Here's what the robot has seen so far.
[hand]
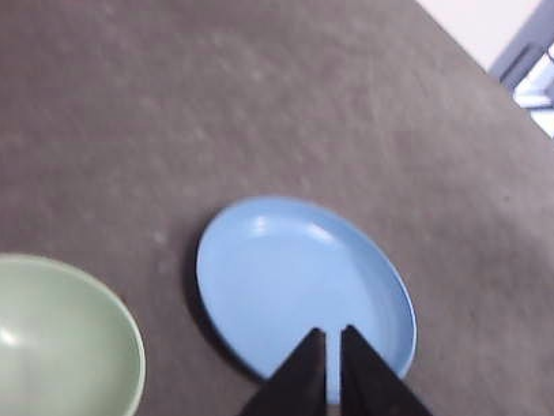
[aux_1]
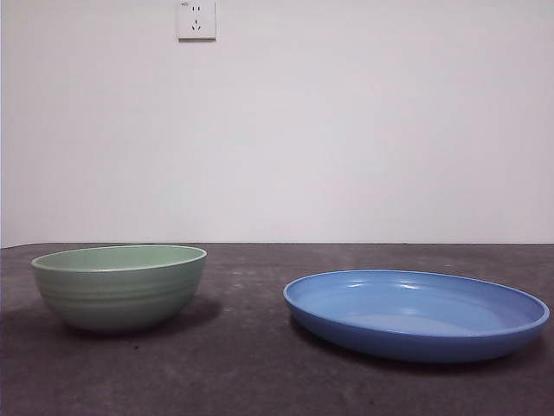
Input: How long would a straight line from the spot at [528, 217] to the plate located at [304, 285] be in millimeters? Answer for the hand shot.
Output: Roughly 420 mm in a straight line.
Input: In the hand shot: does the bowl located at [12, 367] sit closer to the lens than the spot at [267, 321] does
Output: yes
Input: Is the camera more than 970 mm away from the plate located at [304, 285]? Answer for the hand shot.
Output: no
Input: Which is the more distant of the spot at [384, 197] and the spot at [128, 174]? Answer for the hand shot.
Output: Looks like the spot at [384, 197].
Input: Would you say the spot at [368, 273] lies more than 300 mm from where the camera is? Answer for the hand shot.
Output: yes
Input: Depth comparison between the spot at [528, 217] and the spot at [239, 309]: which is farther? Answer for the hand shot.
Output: I'd go with the spot at [528, 217].
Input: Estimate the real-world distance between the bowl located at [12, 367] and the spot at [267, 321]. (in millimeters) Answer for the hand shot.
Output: The distance is about 181 mm.
